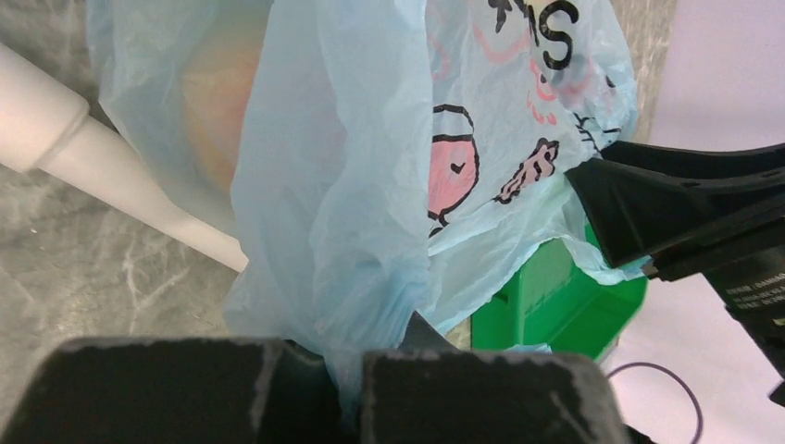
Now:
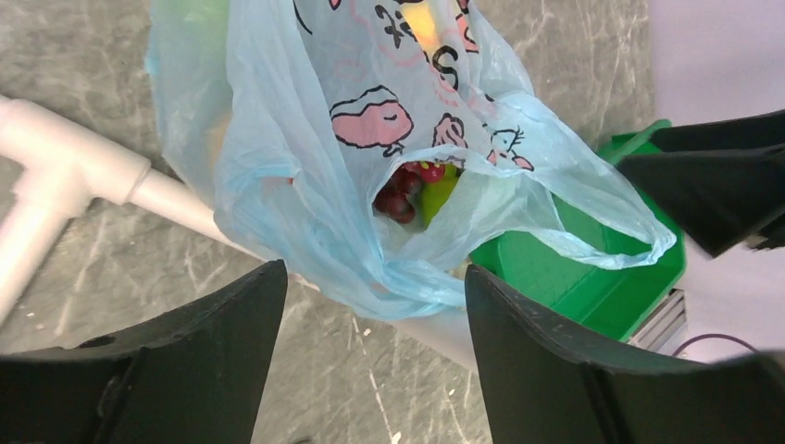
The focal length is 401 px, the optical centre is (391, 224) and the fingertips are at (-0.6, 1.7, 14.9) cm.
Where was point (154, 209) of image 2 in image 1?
[81, 184]
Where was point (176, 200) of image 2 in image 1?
[120, 173]
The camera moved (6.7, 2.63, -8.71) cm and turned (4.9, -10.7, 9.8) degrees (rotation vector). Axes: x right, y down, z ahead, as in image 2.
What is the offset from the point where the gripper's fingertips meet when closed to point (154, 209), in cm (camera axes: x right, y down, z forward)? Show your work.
In image 1: (81, 184)
Lens distortion: small
With the camera's turn undone = (81, 184) rotated by (-4.9, 10.7, -9.8) degrees = (187, 262)
Disparity in y = 262 - 209 = 53 px
Pixels from centre = 262 - 224 = 38 px
Depth = (focal length * move down - pixels from centre * move ahead) / disparity = (401 * 2.63 - 38 * (-8.71)) / 53 = (1054.63 - (-330.98)) / 53 = 1385.61 / 53 = 26.1 cm
Right of the camera ≈ -15.7 cm
Down from the camera ≈ -1.0 cm
From the fingertips = (right, down, depth) - fingertips = (-15.7, -1.0, 26.1) - (-0.6, 1.7, 14.9) = (-15.1, -2.7, 11.2) cm
Is that point where the fingertips would close? no
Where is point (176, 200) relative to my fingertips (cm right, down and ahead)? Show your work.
In image 1: (120, 173)
Lens distortion: small
With the camera's turn undone = (120, 173) rotated by (-4.9, 10.7, -9.8) degrees = (217, 247)
Disparity in y = 247 - 200 = 47 px
Pixels from centre = 247 - 224 = 23 px
Depth = (focal length * move down - pixels from centre * move ahead) / disparity = (401 * 2.63 - 23 * (-8.71)) / 47 = (1054.63 - (-200.33)) / 47 = 1254.96 / 47 = 26.7 cm
Right of the camera = (x - centre x) * depth / focal length = (176 - 391) * 26.7 / 401 = -14.3 cm
Down from the camera = (y - centre y) * depth / focal length = (200 - 224) * 26.7 / 401 = -1.6 cm
From the fingertips = (right, down, depth) - fingertips = (-14.3, -1.6, 26.7) - (-0.6, 1.7, 14.9) = (-13.7, -3.3, 11.8) cm
Is that point where the fingertips would close? no
